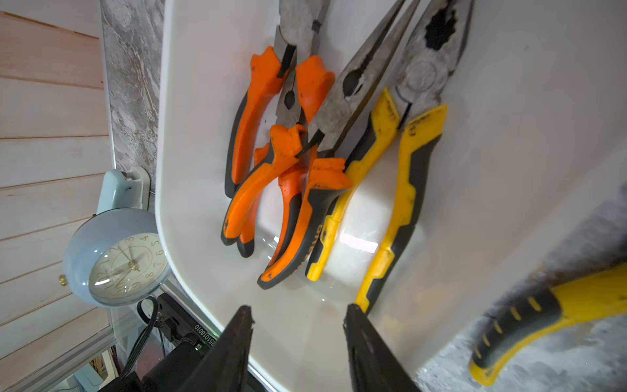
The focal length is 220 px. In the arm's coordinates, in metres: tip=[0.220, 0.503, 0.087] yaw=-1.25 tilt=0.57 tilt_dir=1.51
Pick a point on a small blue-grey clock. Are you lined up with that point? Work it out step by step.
Small blue-grey clock: at (116, 267)
Going straight down, the gripper lands at: (355, 247)
Error right in the image ≈ -0.194 m
Error up in the image ≈ -0.039 m
Image right, in the arm's axes = (cos(yaw), sin(yaw)) = (cos(-1.25), sin(-1.25)) = (0.315, -0.949)
Image up, in the arm's axes = (-sin(yaw), cos(yaw)) = (0.949, 0.315)
Move = error right × image right + error up × image up = -0.194 × (0.315, -0.949) + (-0.039) × (0.949, 0.315) = (-0.098, 0.172) m
Target = tip + move = (0.220, 0.503) + (-0.098, 0.172) = (0.122, 0.675) m
Distance to move = √((-0.098)² + 0.172²) = 0.198 m
Lined up (within 0.02 m)? 0.198 ≥ 0.02, so no
